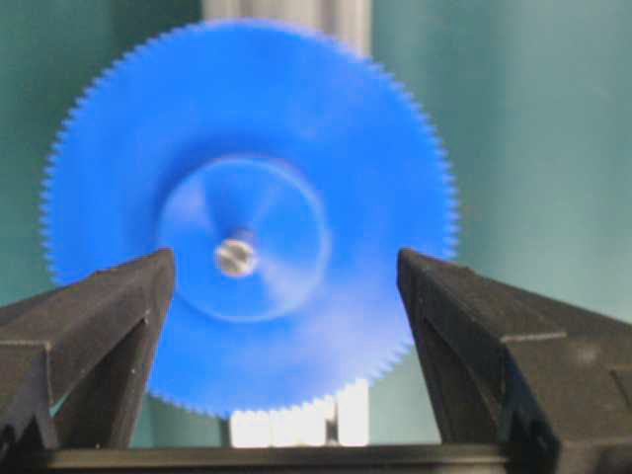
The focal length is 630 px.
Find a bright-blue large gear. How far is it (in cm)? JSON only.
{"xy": [326, 129], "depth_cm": 22.2}
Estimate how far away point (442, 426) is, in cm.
12.9
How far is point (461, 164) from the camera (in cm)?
27.4
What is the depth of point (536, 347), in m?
0.093
